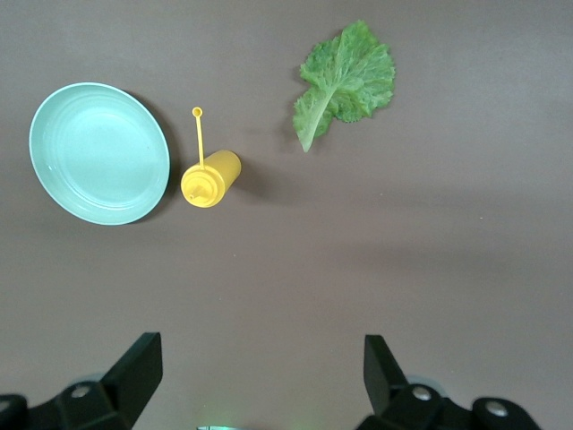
[request] Looking at a see-through print of this image from the printed side, is the green lettuce leaf to the right or left of the yellow squeeze bottle at 208,179?
[reply] Right
[request] With x increasing rightward in the image, would sorting the list [the yellow squeeze bottle at 208,179, the green lettuce leaf] by descending x leave it unchanged?
[reply] No
